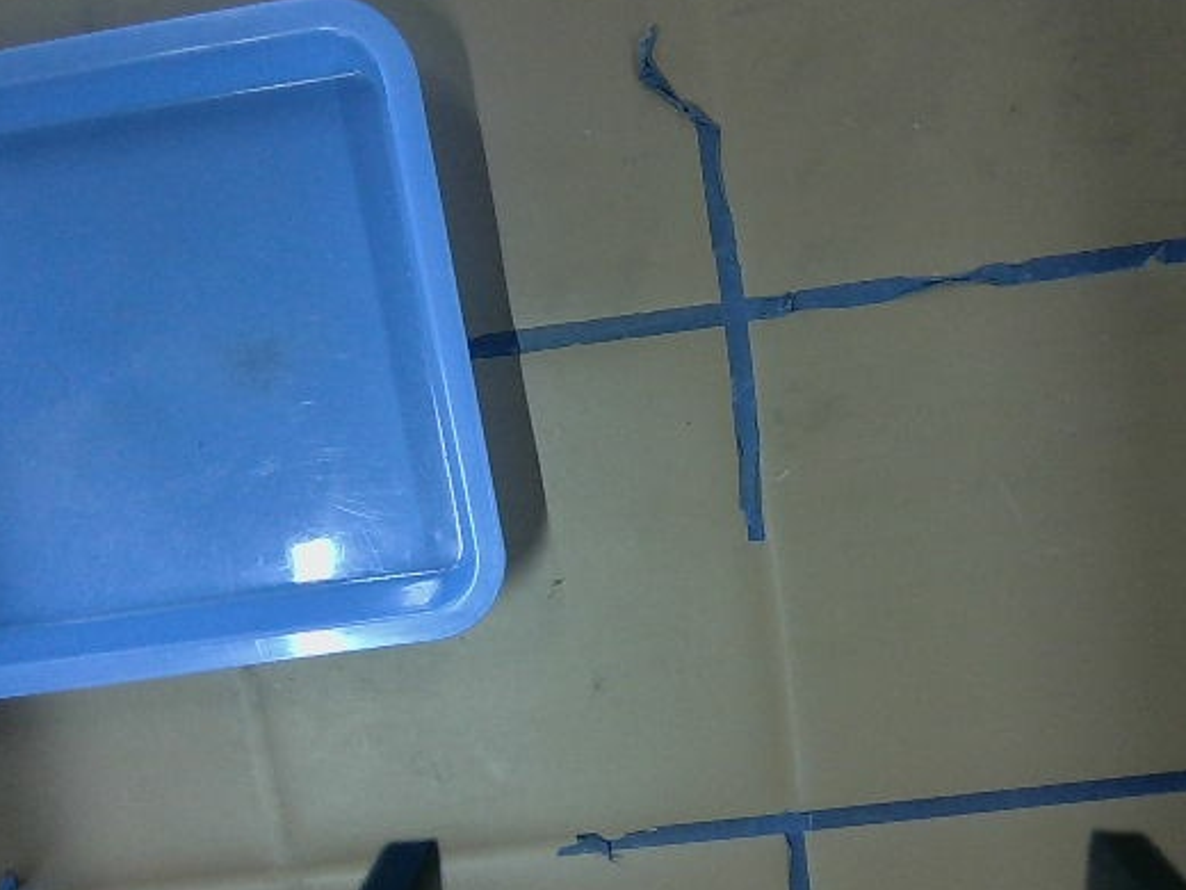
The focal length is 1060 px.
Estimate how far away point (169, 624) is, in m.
0.48
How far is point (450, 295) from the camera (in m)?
0.43
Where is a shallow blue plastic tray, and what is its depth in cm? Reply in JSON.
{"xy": [215, 459], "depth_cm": 47.7}
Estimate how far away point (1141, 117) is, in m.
0.44
